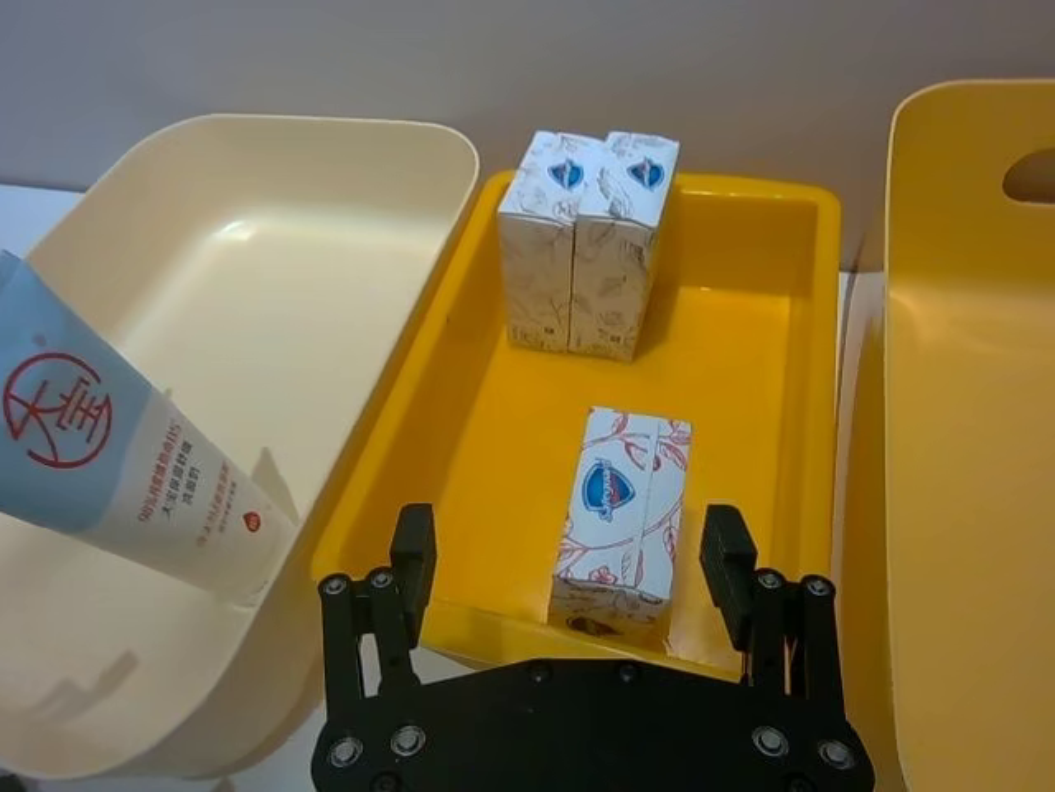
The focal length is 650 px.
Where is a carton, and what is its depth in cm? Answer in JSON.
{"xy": [620, 207], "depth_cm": 27.4}
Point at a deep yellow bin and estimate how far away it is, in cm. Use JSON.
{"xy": [473, 436], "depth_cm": 34.2}
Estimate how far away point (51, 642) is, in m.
0.32
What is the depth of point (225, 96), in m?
0.41
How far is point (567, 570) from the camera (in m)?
0.19
